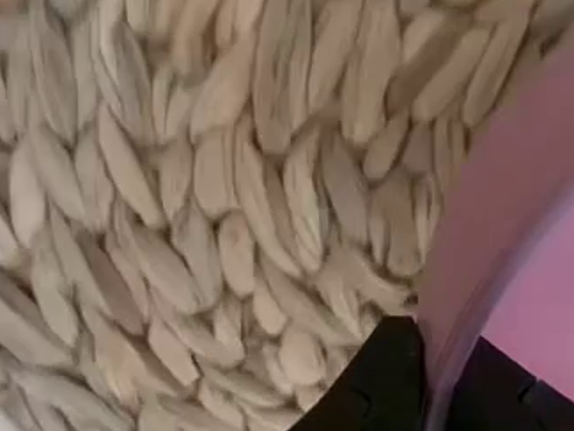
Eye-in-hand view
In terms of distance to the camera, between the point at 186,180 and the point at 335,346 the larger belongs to the point at 335,346.
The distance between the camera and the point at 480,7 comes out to 0.131 m.
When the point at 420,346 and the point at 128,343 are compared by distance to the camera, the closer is the point at 420,346.
